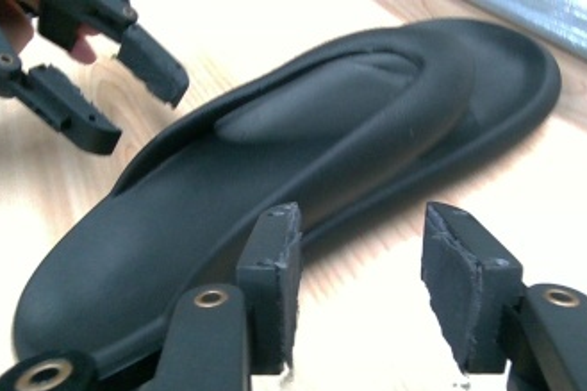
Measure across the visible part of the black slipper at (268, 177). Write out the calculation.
Physical size ≈ 28.0 cm
Edges: (14, 323), (517, 34)
Size in pixels = √((517 − 14)² + (323 − 34)²) = 580 px
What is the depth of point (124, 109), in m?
0.276
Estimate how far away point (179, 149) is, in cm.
19.5
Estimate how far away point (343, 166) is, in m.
0.141
